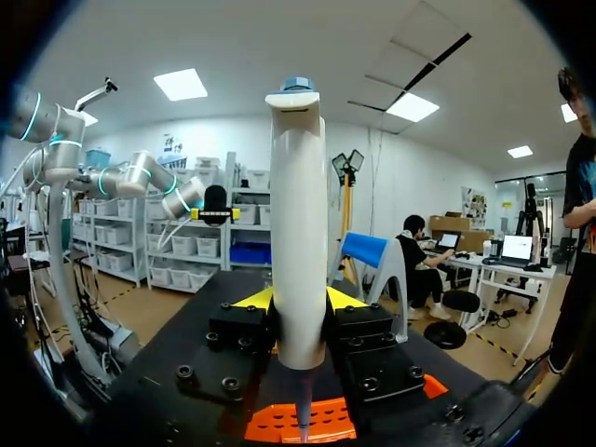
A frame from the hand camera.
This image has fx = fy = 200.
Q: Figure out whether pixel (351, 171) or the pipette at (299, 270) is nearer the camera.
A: pipette at (299, 270)
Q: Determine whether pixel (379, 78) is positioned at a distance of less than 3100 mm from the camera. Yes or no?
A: yes
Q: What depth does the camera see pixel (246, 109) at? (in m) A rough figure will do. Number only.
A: 2.52
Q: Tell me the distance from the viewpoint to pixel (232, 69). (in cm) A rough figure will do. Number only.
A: 160
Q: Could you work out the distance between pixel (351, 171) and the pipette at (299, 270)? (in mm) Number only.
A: 2241
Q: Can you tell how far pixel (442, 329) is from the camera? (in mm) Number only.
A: 915
